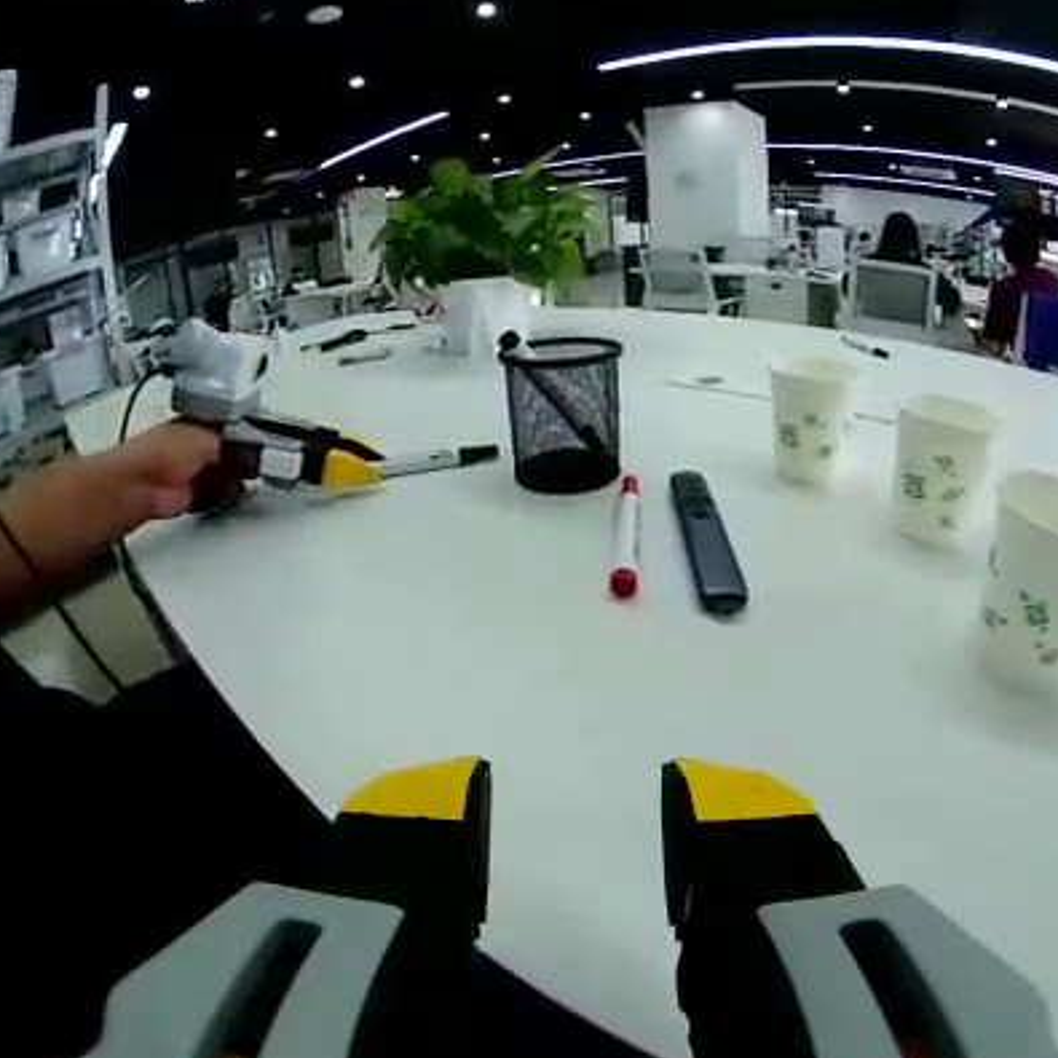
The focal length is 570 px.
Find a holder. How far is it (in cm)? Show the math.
Pixel: (566, 413)
Edges: (508, 412), (621, 414)
Apparent size = √((621 − 508)² + (414 − 412)²) = 113 px
Actual size ≈ 7.9 cm
Depth = focal length × actual size ÷ apparent size = 570 × 7.9 ÷ 113 = 39.8 cm
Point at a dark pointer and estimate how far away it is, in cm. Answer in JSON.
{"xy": [708, 539], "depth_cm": 30.7}
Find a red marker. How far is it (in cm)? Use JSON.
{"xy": [622, 537], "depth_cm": 32.3}
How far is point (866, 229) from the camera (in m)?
5.071
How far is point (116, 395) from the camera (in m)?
1.221
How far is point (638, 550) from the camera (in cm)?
31.9
